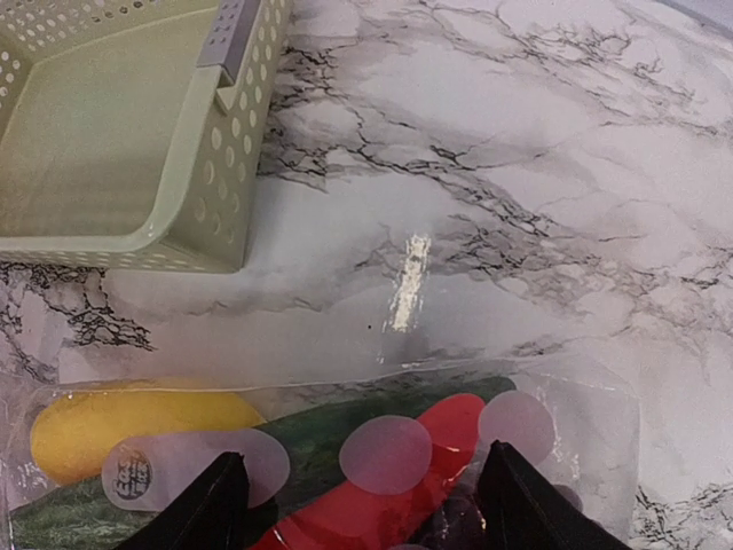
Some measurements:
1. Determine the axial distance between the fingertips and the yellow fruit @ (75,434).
Around 17 millimeters.
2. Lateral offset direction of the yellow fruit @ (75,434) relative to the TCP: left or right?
Left.
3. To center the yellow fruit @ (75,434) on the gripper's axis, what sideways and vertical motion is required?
Left: 114 millimeters / down: 23 millimeters.
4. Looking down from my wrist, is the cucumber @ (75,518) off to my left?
Yes.
